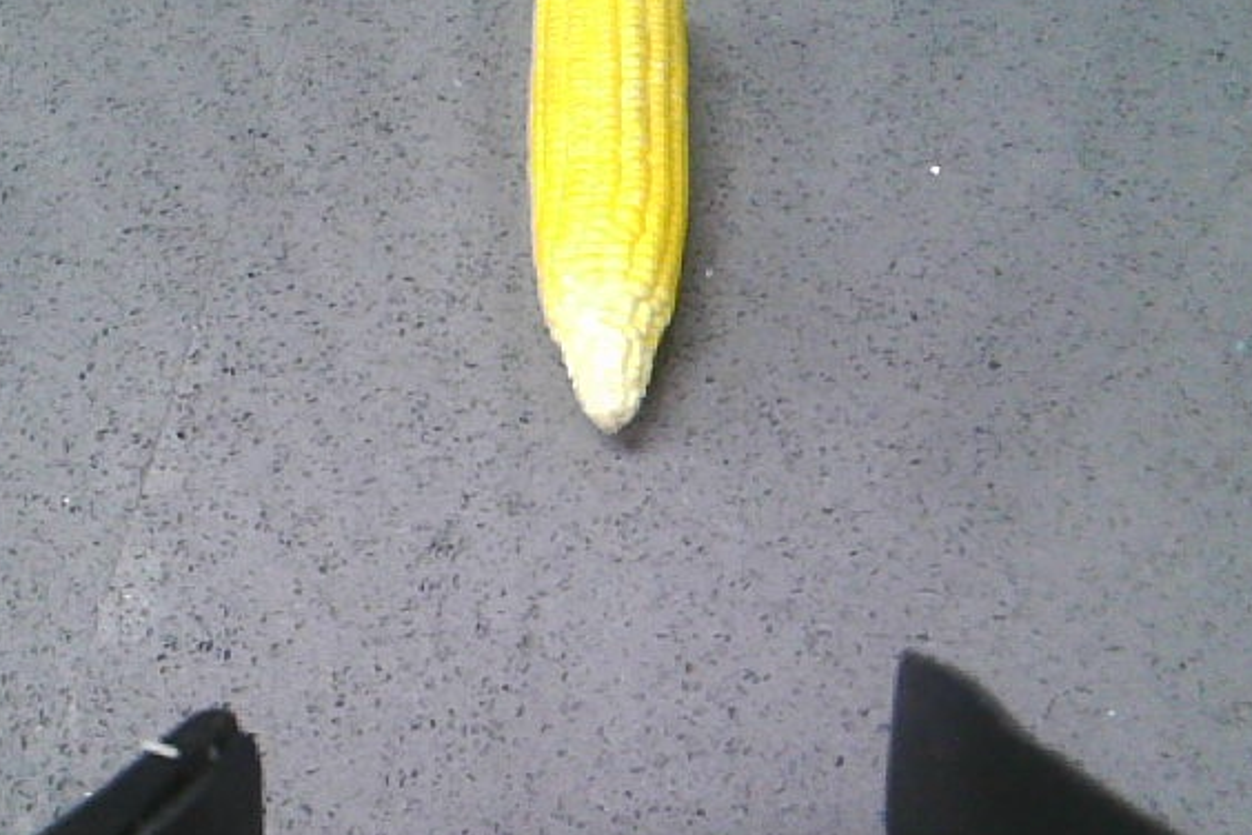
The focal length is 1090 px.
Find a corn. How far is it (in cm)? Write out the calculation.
Position in the image: (609, 29)
Edges: (531, 203), (687, 203)
Span in the image = 687 - 531 = 156 px
Actual span ≈ 4.4 cm
Distance from the camera = focal length × actual span / span in the image = 1090 × 4.4 / 156 = 30.7 cm
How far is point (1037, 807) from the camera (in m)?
0.088
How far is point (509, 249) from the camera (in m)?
0.347
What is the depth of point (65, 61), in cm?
39.4
